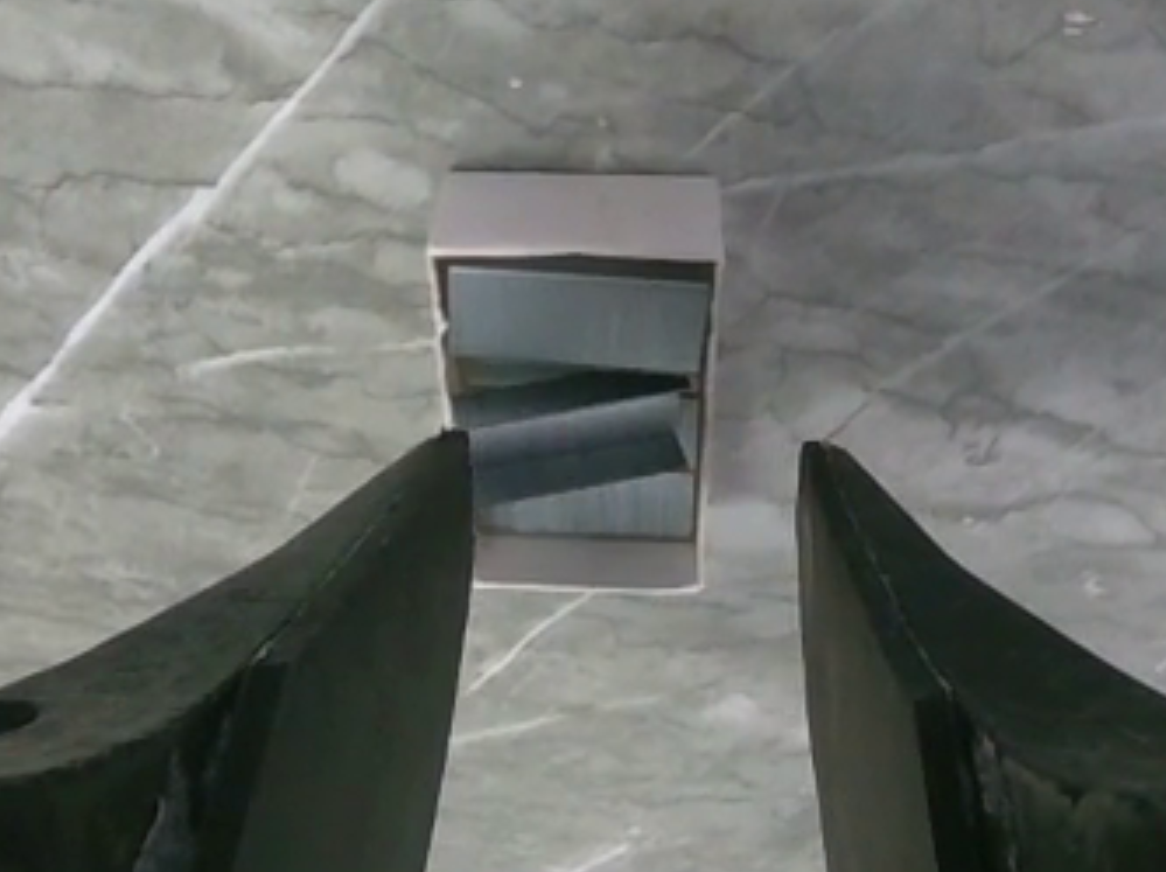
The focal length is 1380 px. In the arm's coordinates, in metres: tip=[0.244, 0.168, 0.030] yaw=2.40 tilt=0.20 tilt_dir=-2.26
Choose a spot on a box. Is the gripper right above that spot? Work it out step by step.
Box: at (575, 281)
Going straight down, the gripper lands at: (629, 446)
Gap right in the picture ≈ -0.005 m
Gap up in the picture ≈ 0.021 m
Picture right, in the arm's axes = (cos(yaw), sin(yaw)) = (cos(2.40), sin(2.40)) = (-0.737, 0.675)
Picture up, in the arm's axes = (-sin(yaw), cos(yaw)) = (-0.675, -0.737)
Move = gap right × picture right + gap up × picture up = -0.005 × (-0.737, 0.675) + 0.021 × (-0.675, -0.737) = (-0.010, -0.019) m
Goal = tip + move = (0.244, 0.168) + (-0.010, -0.019) = (0.234, 0.149) m
Distance to move = √((-0.010)² + (-0.019)²) = 0.021 m
Lined up (within 0.02 m)? 0.021 ≥ 0.02, so no
